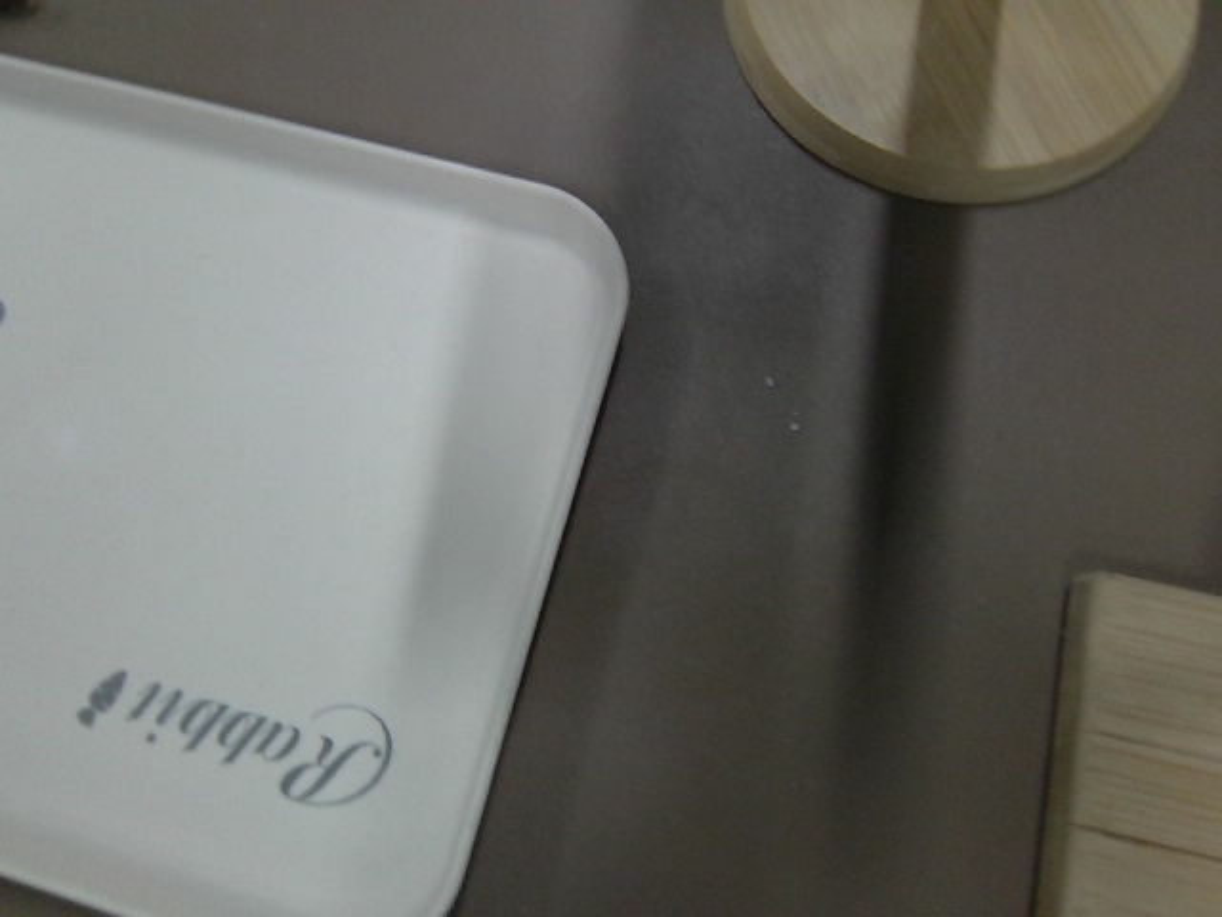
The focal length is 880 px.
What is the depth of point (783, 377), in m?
0.262
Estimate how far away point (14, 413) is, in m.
0.270
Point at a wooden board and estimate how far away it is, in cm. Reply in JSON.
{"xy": [944, 100], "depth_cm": 27.1}
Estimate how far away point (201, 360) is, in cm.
27.2
